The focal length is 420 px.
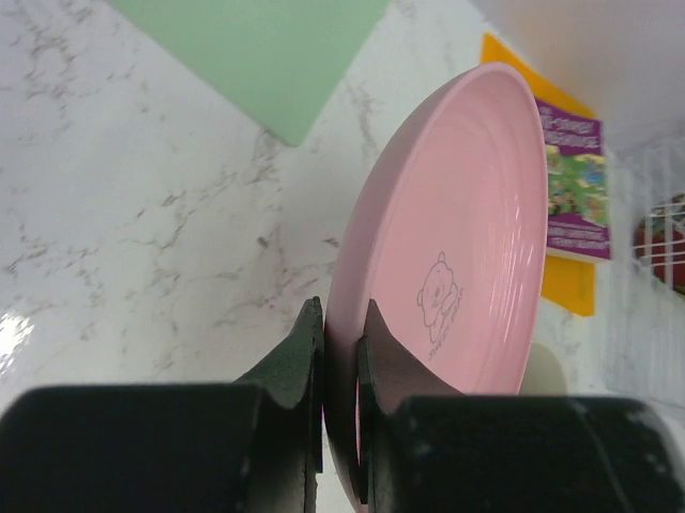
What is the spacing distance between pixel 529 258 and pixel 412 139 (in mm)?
163

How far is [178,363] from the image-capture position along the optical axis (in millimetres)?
277

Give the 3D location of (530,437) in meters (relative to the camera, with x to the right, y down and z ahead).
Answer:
(0.014, 0.014, 0.032)

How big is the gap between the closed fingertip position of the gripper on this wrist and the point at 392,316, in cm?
2.7

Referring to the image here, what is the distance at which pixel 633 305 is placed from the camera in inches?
24.93

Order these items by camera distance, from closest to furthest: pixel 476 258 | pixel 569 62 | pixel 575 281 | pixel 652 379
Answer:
1. pixel 476 258
2. pixel 575 281
3. pixel 569 62
4. pixel 652 379

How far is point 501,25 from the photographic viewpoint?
1.806ft

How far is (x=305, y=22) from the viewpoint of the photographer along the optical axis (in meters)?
0.381

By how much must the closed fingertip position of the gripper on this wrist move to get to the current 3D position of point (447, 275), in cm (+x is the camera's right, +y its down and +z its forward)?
(5.0, -1.0, 5.5)

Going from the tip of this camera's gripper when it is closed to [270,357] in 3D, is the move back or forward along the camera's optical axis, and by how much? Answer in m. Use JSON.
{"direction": "back", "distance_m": 0.056}

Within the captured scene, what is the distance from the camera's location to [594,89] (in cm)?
59.7

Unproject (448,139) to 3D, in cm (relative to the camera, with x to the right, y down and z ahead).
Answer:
(4.2, -5.0, 17.4)

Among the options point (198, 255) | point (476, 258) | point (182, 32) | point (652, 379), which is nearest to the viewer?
point (476, 258)

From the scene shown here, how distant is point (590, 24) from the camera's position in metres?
0.518

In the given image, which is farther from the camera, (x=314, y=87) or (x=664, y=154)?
(x=664, y=154)

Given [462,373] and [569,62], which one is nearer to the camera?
[462,373]

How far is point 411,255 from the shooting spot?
17.4 centimetres

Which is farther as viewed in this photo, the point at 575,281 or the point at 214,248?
the point at 575,281

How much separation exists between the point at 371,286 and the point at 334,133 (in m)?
0.296

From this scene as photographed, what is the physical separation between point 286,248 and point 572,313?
40.4cm

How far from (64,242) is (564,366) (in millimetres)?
529

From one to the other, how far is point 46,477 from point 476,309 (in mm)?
229

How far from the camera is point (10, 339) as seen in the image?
0.232 metres

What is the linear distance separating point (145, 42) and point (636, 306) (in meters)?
0.719

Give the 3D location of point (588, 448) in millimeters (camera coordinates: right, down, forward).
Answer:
(18, 14, 31)

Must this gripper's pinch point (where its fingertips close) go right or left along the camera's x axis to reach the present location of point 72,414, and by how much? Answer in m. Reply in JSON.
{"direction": "left", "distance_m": 0.021}

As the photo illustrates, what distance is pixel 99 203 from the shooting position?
10.52 inches
